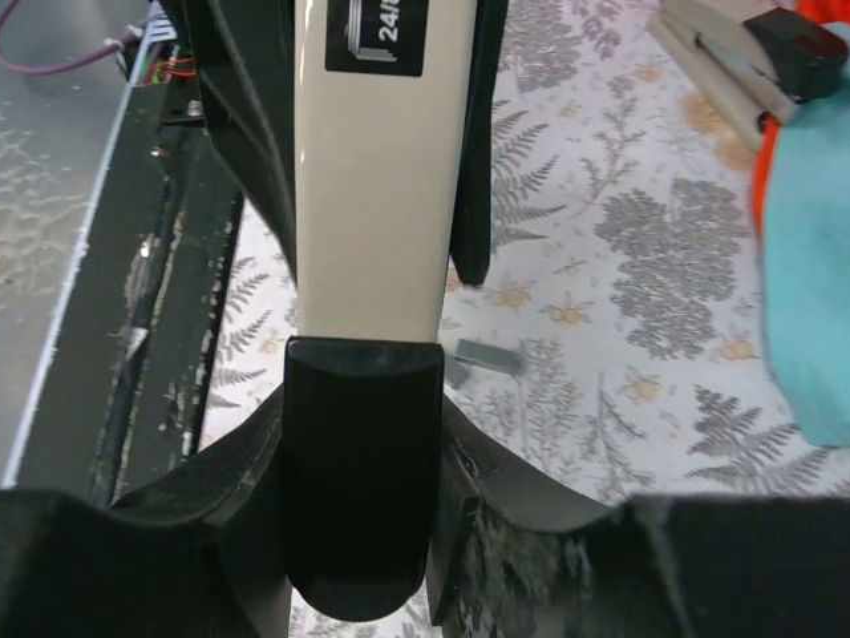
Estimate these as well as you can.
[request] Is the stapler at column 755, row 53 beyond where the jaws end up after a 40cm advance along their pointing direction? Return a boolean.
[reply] false
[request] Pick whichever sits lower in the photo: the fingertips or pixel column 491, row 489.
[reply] pixel column 491, row 489
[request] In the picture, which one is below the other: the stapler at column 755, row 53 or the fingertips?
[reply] the fingertips
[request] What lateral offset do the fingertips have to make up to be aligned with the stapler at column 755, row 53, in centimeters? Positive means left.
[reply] -24.5
